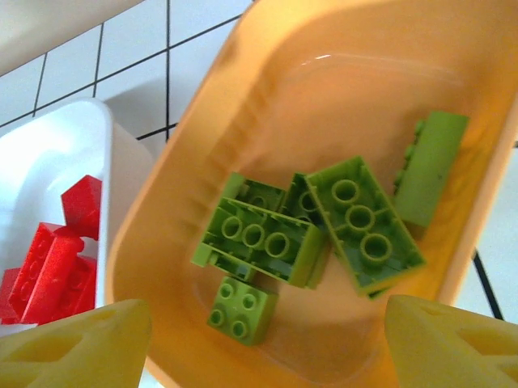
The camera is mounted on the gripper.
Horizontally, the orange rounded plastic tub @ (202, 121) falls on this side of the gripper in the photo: left
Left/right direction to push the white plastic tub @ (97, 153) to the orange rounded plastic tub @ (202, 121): right.
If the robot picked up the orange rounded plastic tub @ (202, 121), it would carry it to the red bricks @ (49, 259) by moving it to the left in the frame.
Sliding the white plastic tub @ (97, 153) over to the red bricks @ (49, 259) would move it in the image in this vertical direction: down.
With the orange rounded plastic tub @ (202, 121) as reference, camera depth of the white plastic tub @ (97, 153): farther.
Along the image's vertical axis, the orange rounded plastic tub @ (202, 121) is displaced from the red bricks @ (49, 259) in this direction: up.
